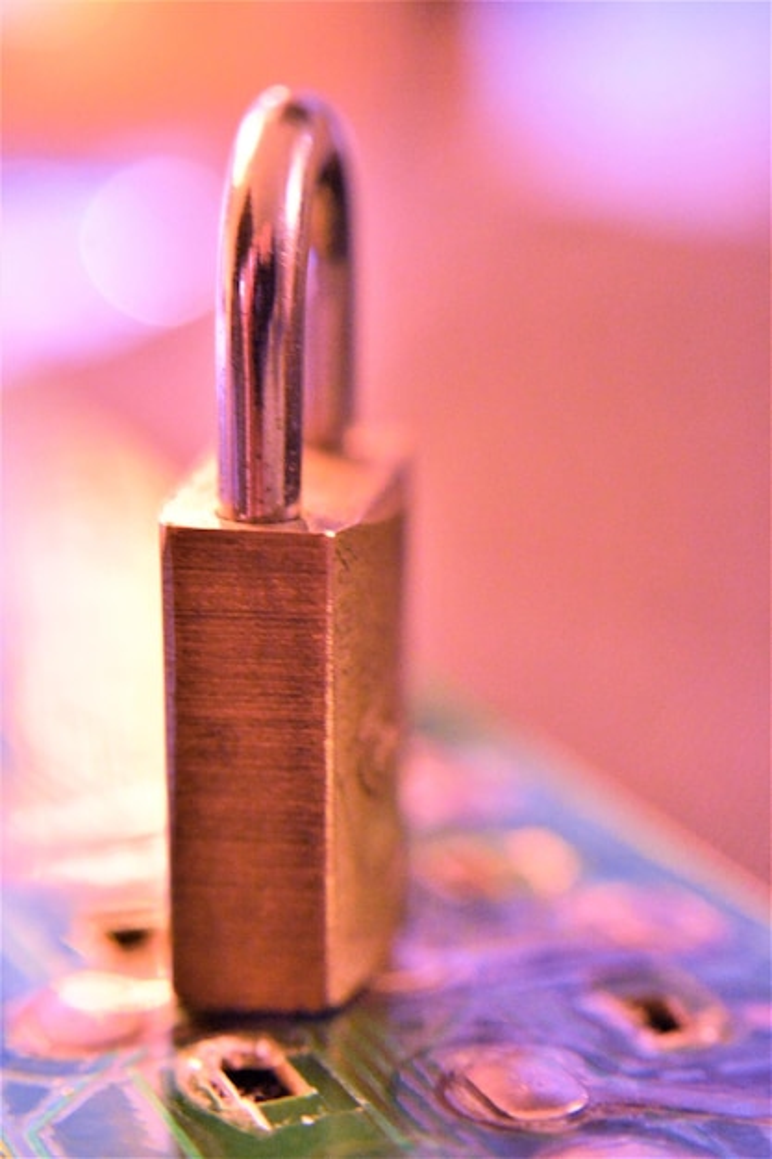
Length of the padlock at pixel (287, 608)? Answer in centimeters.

3.4 centimeters

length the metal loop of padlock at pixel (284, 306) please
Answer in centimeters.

1.6 centimeters

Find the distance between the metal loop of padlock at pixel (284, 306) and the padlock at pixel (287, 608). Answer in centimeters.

1.1 centimeters

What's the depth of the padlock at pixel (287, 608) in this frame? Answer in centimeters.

8.8 centimeters

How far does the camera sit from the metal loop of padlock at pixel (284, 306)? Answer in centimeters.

8.7 centimeters

